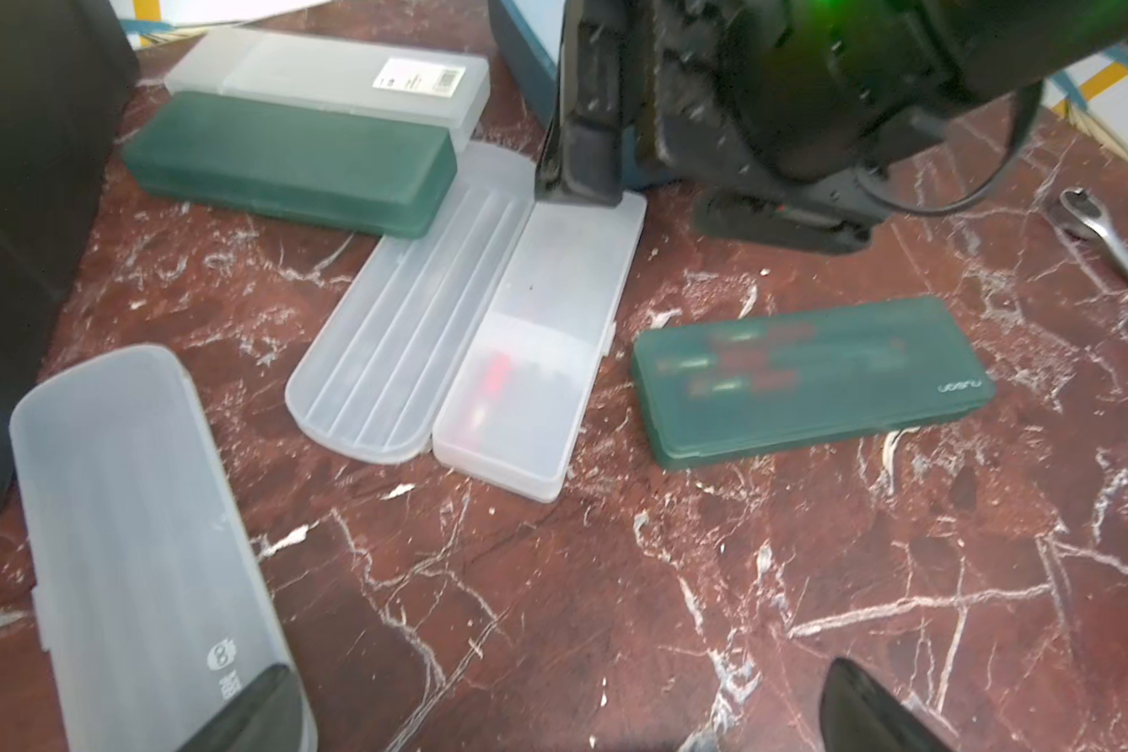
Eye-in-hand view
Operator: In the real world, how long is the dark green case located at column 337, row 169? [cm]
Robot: 20.1
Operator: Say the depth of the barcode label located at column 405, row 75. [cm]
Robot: 38.5
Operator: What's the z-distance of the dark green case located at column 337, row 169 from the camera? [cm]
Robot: 33.6
